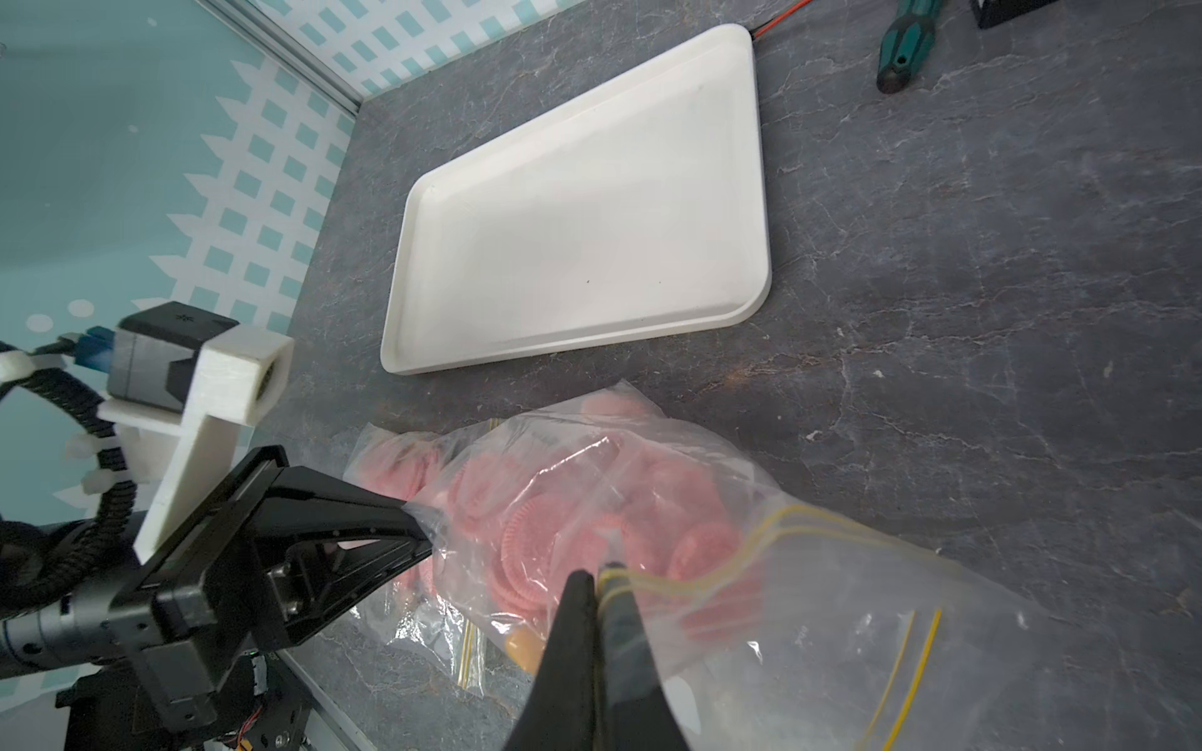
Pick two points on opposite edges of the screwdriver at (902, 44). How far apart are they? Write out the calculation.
Actual size ~ 3.1 cm
Endpoints: (882, 40), (929, 50)
Size in the image = sqrt((929 - 882)**2 + (50 - 40)**2) = 48 px
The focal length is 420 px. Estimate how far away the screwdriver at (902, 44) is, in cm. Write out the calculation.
Depth = focal length * actual size / size in the image = 420 * 3.1 / 48 = 27.1 cm
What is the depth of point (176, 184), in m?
0.597
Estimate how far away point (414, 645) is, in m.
0.353
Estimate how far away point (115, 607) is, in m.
0.148
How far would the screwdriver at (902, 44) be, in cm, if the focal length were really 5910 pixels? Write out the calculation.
Depth = focal length * actual size / size in the image = 5910 * 3.1 / 48 = 381.7 cm
